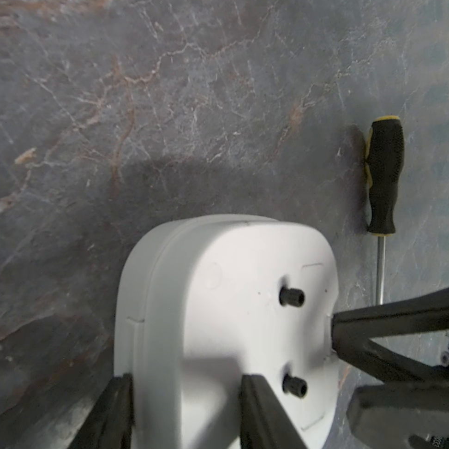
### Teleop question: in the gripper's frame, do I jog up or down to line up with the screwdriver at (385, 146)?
You'd move up.

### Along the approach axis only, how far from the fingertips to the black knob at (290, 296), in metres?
0.024 m along the approach axis.

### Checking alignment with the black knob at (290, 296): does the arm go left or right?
My answer: right.

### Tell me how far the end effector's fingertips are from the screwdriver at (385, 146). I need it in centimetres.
21.8 cm, roughly.

